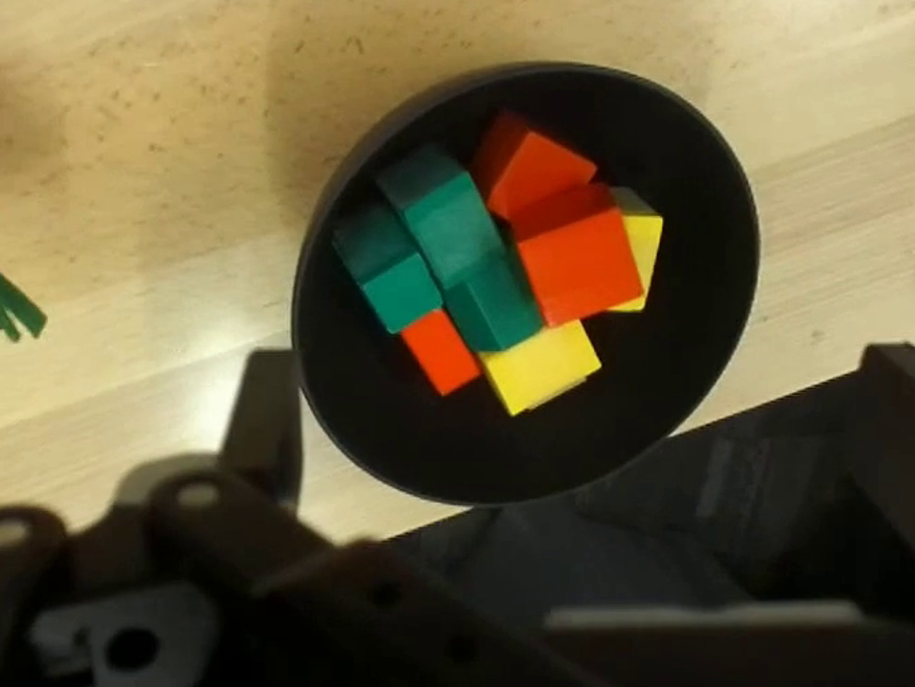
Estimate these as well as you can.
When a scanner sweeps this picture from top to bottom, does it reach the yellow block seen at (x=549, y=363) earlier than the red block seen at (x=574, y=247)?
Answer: No.
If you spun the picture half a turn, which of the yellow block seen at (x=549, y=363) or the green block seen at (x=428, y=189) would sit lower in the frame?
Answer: The green block.
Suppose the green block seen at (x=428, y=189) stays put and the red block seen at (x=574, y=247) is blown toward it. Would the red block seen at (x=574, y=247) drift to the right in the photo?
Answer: No.
